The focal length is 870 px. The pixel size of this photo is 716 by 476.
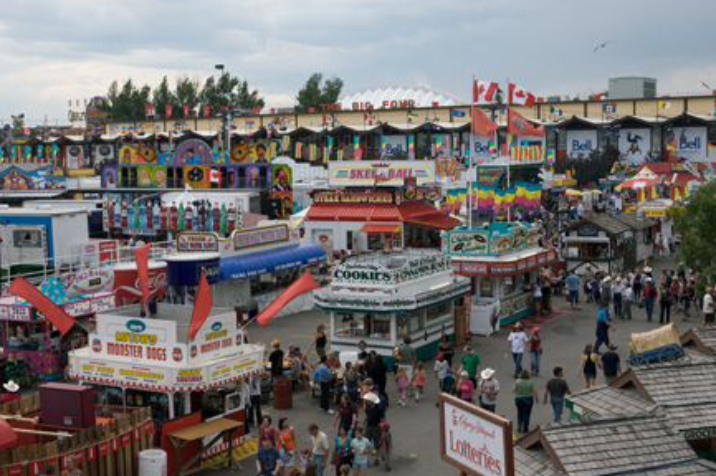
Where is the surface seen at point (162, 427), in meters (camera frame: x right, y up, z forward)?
(-3.27, -3.18, 14.31)

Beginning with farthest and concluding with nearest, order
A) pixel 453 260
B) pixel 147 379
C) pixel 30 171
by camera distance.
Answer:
pixel 30 171, pixel 453 260, pixel 147 379

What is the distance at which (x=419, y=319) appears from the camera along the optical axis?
74.2 feet

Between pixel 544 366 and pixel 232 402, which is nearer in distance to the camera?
pixel 232 402

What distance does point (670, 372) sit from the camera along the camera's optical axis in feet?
39.4

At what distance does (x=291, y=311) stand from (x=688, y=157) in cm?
6096

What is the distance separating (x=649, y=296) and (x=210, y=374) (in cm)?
1771

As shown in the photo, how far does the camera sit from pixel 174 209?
137ft

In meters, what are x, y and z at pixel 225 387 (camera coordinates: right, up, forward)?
(-2.41, -2.73, 15.63)

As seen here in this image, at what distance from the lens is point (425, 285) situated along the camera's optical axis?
22.9 meters

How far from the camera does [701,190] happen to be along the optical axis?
23.9 meters

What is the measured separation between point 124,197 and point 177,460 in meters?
35.0

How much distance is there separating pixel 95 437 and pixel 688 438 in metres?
8.44

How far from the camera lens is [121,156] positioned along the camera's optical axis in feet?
181

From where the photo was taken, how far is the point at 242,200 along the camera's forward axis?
4442 cm

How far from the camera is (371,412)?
15.1m

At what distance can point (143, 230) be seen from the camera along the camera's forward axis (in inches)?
1680

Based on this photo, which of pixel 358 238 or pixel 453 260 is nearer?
pixel 453 260

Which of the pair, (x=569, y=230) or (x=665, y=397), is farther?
(x=569, y=230)

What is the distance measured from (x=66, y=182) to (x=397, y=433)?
5183cm

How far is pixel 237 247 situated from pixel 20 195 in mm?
31301

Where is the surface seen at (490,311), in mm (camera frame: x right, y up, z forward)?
(3934, -2196, 25924)

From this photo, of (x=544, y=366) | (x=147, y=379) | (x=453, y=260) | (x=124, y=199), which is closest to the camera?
(x=147, y=379)
